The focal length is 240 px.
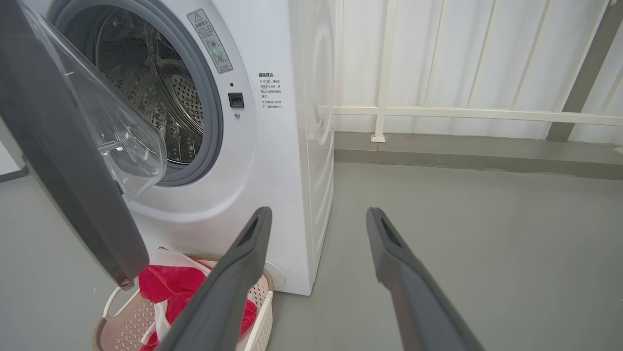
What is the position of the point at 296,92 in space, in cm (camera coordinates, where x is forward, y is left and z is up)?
(33.9, 2.0, 14.7)

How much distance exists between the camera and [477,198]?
94.6 cm

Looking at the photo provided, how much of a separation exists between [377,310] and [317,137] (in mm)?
434

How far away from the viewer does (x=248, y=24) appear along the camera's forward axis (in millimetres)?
297

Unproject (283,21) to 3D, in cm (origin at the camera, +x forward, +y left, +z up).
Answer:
(28.8, 3.2, 21.4)

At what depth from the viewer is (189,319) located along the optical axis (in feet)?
0.199

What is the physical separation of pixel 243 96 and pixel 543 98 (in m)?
1.555

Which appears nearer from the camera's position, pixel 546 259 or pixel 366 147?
pixel 546 259

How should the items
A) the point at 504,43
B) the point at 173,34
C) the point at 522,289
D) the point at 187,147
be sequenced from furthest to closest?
the point at 504,43, the point at 187,147, the point at 522,289, the point at 173,34

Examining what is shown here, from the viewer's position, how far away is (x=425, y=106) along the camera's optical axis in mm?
1203

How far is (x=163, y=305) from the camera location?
15.23 inches

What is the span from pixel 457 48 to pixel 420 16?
23.1 cm

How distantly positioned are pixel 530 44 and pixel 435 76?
1.368 feet

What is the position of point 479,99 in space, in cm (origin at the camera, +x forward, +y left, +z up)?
(118.5, -86.2, 49.2)

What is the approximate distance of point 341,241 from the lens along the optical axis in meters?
0.779

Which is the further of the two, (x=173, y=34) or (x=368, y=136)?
(x=368, y=136)

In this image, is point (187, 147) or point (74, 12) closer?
point (74, 12)

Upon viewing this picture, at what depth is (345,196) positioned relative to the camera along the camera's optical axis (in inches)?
39.34

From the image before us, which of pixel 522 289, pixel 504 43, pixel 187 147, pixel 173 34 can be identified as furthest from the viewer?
pixel 504 43

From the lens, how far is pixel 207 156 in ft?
1.444

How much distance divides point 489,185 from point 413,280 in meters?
1.216

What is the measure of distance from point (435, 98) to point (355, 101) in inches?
16.53

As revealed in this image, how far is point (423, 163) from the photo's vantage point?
1175 millimetres
